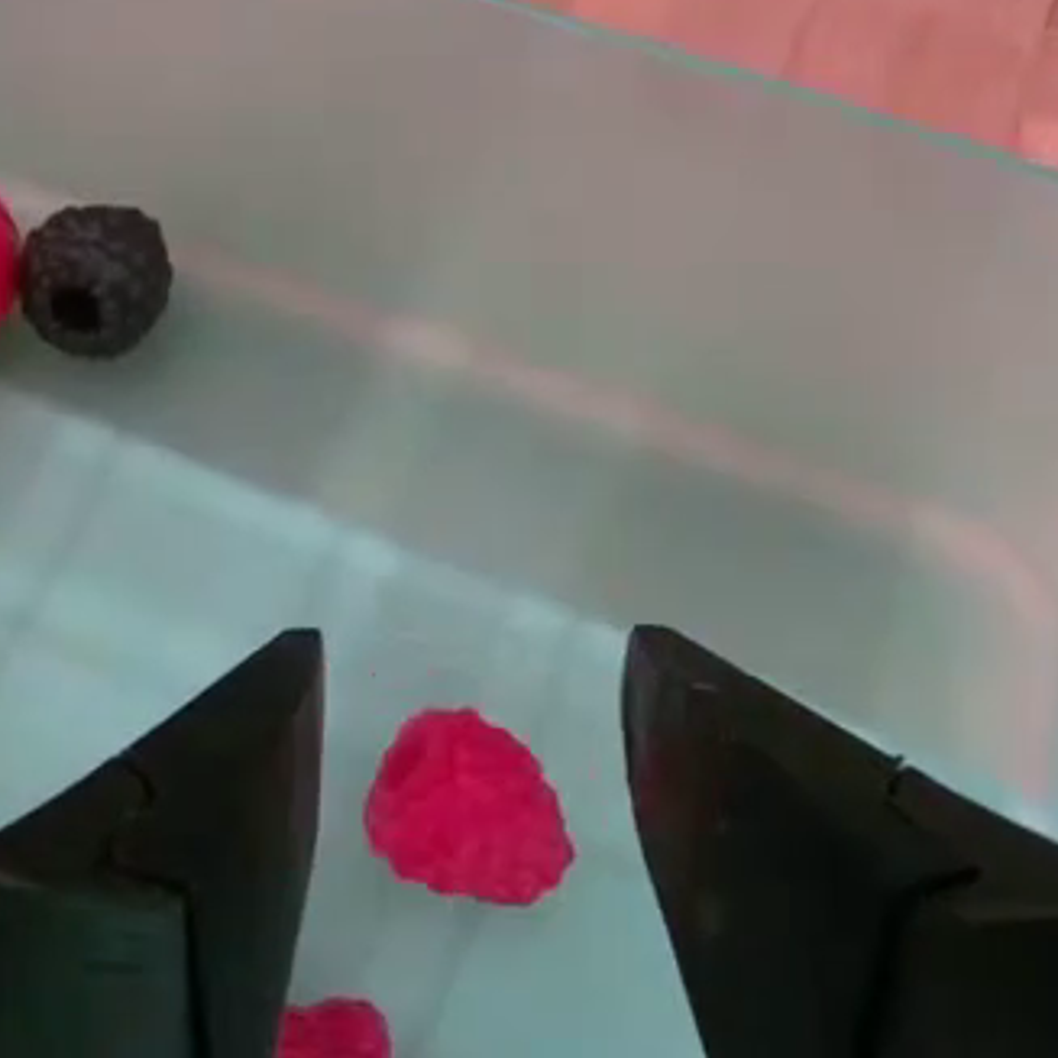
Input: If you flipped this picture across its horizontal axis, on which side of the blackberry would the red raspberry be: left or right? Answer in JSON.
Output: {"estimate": "right"}
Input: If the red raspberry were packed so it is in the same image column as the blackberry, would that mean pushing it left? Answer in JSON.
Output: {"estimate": "yes"}
